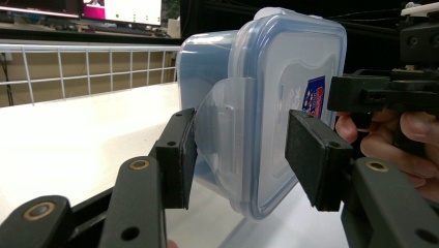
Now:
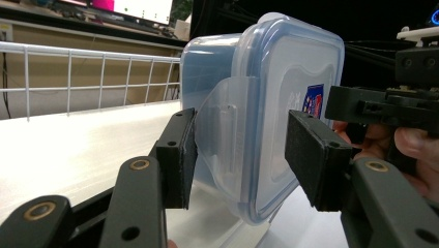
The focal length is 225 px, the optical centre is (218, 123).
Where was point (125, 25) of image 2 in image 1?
[118, 31]
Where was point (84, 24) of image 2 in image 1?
[77, 34]
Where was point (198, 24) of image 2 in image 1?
[187, 19]
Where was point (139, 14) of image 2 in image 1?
[130, 19]
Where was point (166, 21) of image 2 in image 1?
[157, 22]
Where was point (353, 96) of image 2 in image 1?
moved
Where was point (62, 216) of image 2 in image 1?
on the gripper
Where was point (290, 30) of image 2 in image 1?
moved
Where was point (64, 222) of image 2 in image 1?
on the gripper
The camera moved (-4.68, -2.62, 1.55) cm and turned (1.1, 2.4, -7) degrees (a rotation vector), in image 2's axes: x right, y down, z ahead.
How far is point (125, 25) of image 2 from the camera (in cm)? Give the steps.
In image 1: (118, 31)
Lens distortion: small
Corrected for the turn = (118, 31) rotated by (-1.1, -2.4, 7) degrees = (119, 22)
Shift in x = 119 - 125 = -6 px, too small to triangulate
Estimated depth: about 161.9 cm
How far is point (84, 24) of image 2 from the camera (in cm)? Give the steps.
In image 1: (77, 34)
Lens distortion: small
Corrected for the turn = (77, 34) rotated by (-1.1, -2.4, 7) degrees = (77, 19)
Shift in x = 77 - 84 = -7 px, too small to triangulate
Estimated depth: about 102.2 cm
